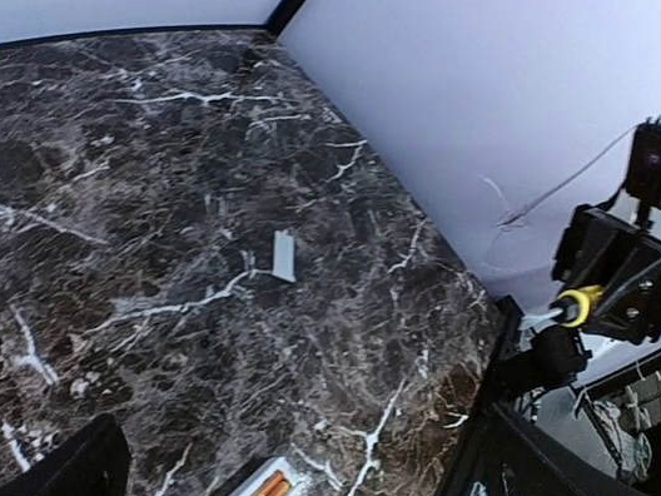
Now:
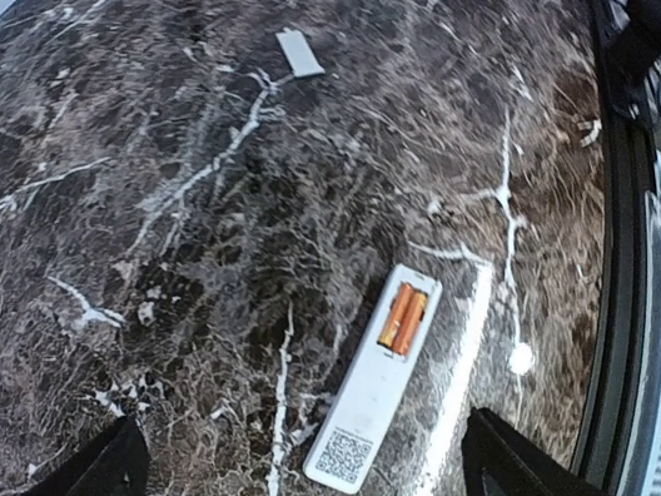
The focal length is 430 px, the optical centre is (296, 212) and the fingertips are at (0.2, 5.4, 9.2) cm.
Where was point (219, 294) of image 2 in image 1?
[142, 408]
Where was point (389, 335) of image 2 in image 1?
out of view
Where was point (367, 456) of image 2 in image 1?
out of view
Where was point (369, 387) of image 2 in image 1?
out of view
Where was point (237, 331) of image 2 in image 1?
[142, 442]
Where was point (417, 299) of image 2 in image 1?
[282, 486]
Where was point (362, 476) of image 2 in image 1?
out of view
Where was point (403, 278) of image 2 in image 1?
[280, 467]
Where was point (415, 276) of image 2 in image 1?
[288, 469]
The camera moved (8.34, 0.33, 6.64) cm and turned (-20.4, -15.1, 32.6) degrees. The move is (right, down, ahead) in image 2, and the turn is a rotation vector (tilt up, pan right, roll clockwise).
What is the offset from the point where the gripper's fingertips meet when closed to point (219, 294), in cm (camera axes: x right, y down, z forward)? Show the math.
Same point in image 1: (142, 408)
Lens distortion: large, but it mostly cancels out here
Corrected for the turn = (142, 408) rotated by (20.4, 15.1, -32.6) degrees = (338, 261)
Shift in x = 338 − 219 = 119 px
Pixels from centre = 338 − 296 = 42 px
Depth = (focal length × move right − pixels from centre × move ahead) / shift = (430 × 8.34 − 42 × 6.64) / 119 = (3586.2 − 278.88) / 119 = 3307.32 / 119 = 27.8 cm
Right of the camera ≈ -5.1 cm
Down from the camera ≈ 5.5 cm
Offset = (right, down, depth) − fingertips = (-5.1, 5.5, 27.8) − (0.2, 5.4, 9.2) = (-5.3, 0.1, 18.6) cm
Would closing now pinch that exact spot? no
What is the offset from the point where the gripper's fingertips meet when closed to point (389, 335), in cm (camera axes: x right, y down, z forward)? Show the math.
Same point in image 1: out of view, so can't triangulate
Depth ≈ 25.9 cm
Right of the camera ≈ 5.9 cm
Down from the camera ≈ 7.7 cm
Offset = (right, down, depth) − fingertips = (5.9, 7.7, 25.9) − (0.2, 5.4, 9.2) = (5.7, 2.3, 16.7) cm
Would closing now pinch that exact spot? no
